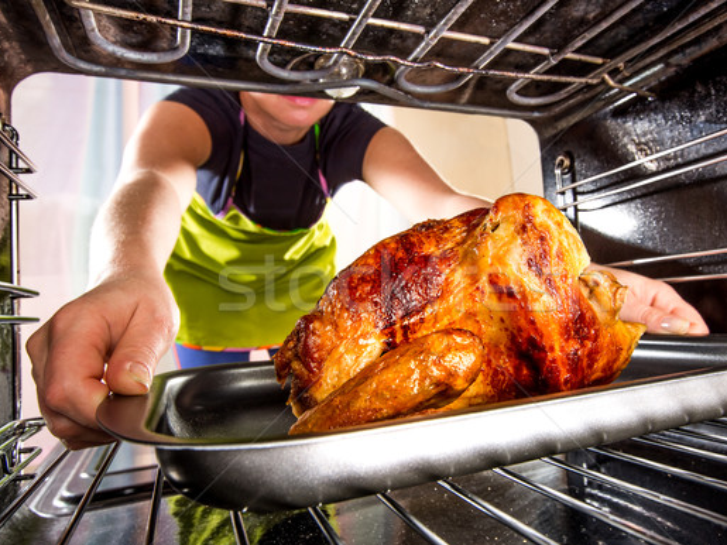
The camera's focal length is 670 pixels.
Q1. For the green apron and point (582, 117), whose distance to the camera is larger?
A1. the green apron

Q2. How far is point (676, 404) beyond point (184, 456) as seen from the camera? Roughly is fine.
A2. 3 inches

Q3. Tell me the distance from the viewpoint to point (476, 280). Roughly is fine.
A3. 20 inches

